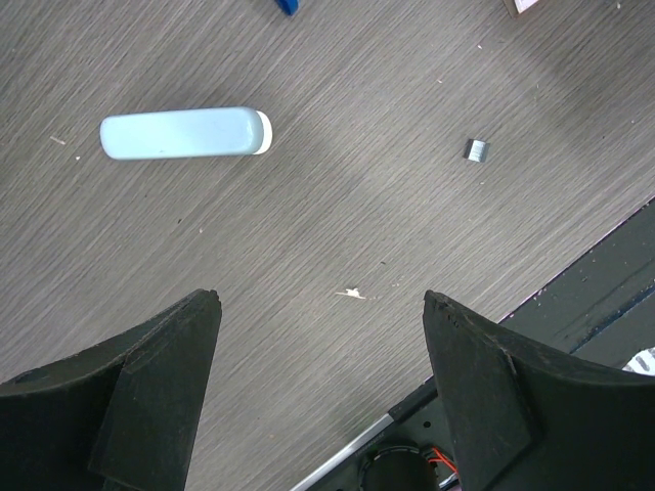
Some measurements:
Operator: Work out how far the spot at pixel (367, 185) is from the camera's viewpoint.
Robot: 296 millimeters
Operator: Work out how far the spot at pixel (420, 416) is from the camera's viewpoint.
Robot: 342 millimeters
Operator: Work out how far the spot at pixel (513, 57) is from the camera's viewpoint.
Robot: 275 millimeters
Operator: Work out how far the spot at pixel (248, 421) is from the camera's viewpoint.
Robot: 344 millimeters
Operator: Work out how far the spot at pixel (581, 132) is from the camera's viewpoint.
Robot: 287 millimeters
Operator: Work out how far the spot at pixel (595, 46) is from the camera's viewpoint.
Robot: 274 millimeters
